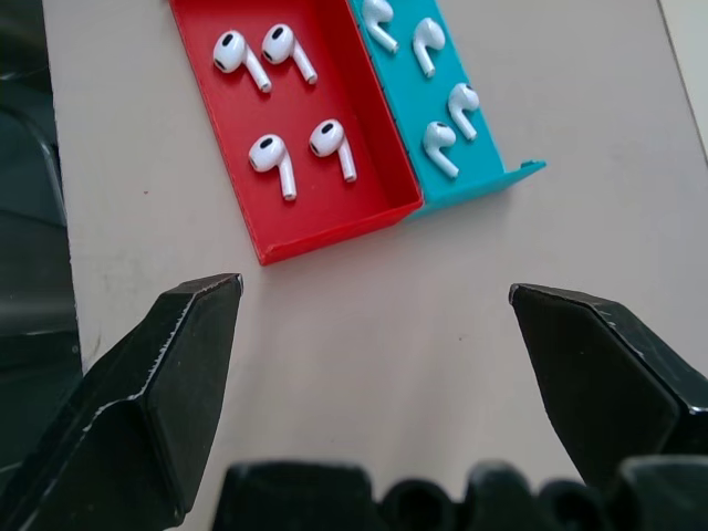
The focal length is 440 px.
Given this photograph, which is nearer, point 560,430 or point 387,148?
point 560,430

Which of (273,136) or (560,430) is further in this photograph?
(273,136)

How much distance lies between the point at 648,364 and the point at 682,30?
0.373 meters

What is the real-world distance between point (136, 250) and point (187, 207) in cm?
2.8

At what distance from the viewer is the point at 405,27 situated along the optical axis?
9.35 inches

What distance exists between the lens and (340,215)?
20.7 cm

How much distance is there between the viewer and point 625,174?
26.9cm

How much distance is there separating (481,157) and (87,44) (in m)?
0.197

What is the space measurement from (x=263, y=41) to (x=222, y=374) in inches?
6.92

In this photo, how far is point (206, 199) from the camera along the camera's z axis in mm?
194

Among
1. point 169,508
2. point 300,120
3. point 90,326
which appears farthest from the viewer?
point 300,120

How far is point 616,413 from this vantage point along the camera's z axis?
69 mm

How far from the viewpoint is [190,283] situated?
3.58 inches

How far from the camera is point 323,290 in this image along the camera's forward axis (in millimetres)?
200

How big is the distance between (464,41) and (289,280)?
0.174 m

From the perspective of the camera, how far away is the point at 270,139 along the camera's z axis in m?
0.194

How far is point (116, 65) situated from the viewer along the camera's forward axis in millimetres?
196

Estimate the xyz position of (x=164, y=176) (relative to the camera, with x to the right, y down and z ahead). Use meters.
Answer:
(-0.081, -0.039, 0.191)

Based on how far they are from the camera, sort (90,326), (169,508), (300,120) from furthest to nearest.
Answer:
(300,120) > (90,326) > (169,508)

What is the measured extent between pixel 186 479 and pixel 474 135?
0.214 meters

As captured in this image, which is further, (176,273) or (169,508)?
(176,273)

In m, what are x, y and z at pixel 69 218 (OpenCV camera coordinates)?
(-0.115, -0.019, 0.178)

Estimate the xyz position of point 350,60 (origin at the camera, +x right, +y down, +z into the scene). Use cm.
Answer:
(0.1, -9.8, 20.9)
